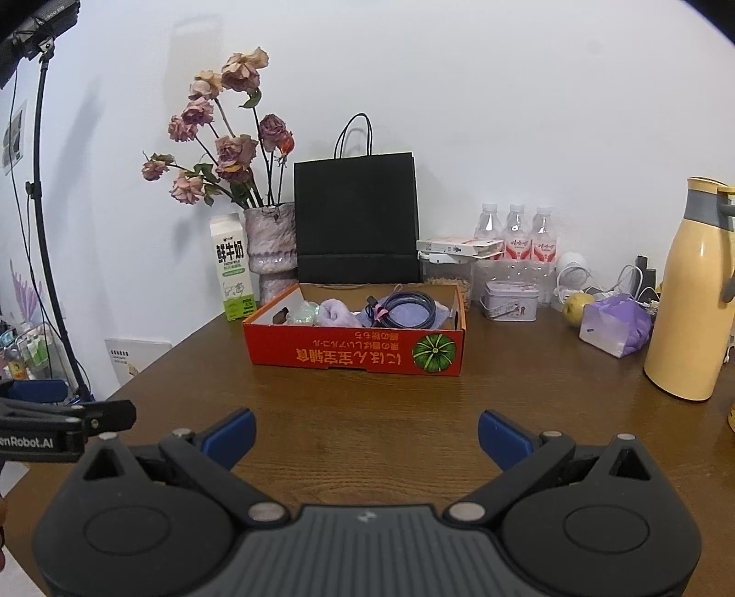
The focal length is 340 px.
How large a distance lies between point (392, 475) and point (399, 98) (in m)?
0.729

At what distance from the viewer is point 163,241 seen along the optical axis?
0.878 meters

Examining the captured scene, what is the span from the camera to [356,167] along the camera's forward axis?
61.1cm

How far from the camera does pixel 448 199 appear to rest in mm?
701

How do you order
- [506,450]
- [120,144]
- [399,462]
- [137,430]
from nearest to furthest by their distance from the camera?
[506,450]
[399,462]
[137,430]
[120,144]

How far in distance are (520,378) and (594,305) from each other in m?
0.215

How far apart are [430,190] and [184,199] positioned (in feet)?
1.704

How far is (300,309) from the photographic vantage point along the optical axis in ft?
1.949

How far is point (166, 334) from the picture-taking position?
101.0cm

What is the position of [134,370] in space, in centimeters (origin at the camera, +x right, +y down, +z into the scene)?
(-91.6, 15.7, 110.3)

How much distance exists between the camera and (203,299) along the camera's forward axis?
0.924m

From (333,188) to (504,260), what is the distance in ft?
1.263

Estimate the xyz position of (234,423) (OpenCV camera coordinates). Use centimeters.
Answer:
(-4.7, 3.3, 11.0)

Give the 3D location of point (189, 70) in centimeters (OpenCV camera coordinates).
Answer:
(-51.3, -74.3, 65.8)

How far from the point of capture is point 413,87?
0.612 m

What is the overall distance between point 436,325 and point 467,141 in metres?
0.436

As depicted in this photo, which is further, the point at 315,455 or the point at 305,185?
the point at 305,185

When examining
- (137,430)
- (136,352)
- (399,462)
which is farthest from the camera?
(136,352)

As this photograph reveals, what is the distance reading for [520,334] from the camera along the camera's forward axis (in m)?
0.581

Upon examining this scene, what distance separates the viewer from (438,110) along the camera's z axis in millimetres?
624

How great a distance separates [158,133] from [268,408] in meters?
0.906

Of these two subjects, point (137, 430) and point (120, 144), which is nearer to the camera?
point (137, 430)

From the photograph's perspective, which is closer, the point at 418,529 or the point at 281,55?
the point at 418,529
